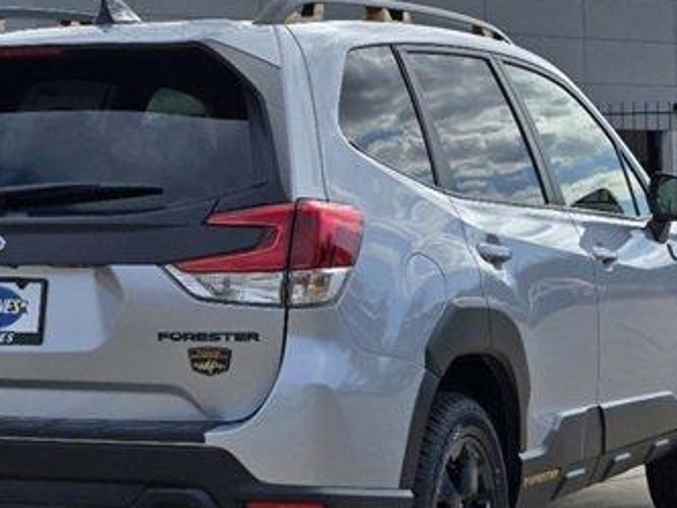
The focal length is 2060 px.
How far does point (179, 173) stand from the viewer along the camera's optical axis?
5361 millimetres

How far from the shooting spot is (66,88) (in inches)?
220

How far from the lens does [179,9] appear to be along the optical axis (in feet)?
168

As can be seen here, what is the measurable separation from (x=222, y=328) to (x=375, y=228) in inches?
21.7

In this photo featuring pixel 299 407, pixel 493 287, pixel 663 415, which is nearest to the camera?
pixel 299 407

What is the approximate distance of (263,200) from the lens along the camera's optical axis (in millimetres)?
5243

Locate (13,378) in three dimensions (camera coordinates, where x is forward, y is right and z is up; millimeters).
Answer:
(5340, -847, -326)

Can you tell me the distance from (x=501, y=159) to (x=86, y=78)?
62.7 inches

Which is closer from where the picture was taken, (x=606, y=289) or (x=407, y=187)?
(x=407, y=187)

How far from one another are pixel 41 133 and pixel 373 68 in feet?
3.39

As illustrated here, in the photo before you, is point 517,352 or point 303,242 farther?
point 517,352

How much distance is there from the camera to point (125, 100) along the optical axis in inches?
216

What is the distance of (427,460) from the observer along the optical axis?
18.3 feet

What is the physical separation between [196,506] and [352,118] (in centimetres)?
122

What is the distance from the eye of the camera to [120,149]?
5.44m

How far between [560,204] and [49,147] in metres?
2.10

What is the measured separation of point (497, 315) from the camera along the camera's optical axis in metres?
6.05

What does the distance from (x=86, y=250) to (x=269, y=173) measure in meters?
0.51

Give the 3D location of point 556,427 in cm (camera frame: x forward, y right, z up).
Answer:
(655, 69, -55)

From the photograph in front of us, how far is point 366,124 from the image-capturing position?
5.78m

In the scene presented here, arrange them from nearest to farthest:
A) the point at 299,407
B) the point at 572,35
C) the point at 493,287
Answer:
the point at 299,407, the point at 493,287, the point at 572,35

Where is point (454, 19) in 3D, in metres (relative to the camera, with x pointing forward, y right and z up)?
(7.04, 0.39, 0.80)

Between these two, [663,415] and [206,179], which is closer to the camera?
[206,179]
